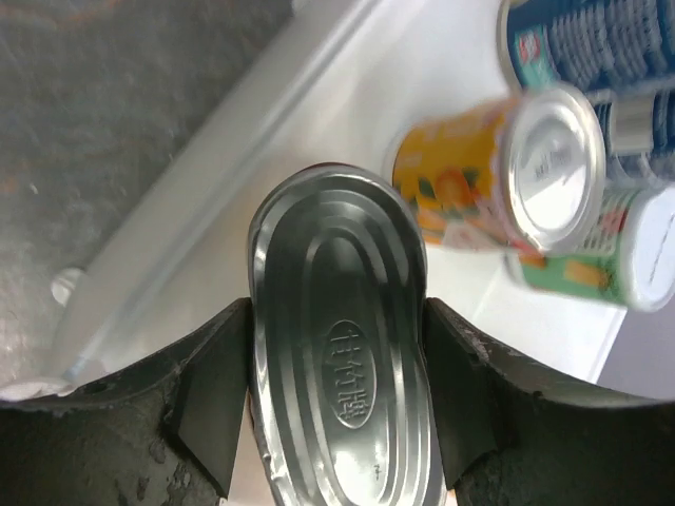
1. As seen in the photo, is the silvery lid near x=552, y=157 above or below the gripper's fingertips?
above
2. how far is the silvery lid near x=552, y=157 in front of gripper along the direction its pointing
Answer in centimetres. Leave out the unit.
5
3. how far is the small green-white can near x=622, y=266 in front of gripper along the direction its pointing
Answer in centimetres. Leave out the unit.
4
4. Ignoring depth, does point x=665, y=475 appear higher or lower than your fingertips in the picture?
lower
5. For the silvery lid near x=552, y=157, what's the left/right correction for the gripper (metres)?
right 0.09
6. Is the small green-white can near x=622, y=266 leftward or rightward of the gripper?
right
